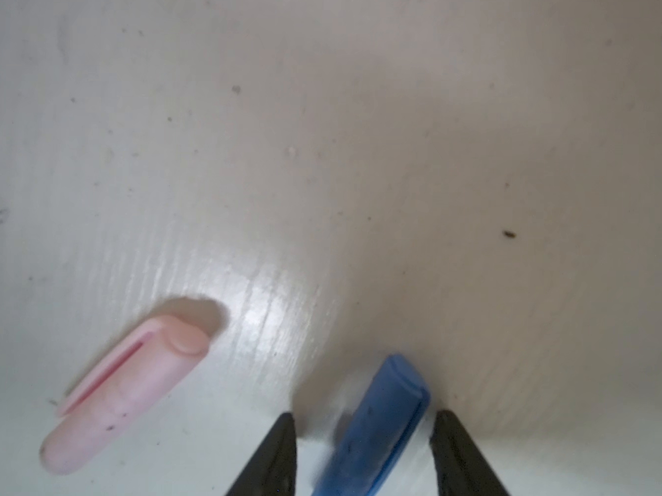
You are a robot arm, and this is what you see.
### Would cropping away the right half of this picture keep the pale pink pen cap seen at (148, 363) in view?
Yes.

### With the picture turned half a revolution, where would the gripper lie relative to the pale pink pen cap seen at (148, 363), left or right?
Left.

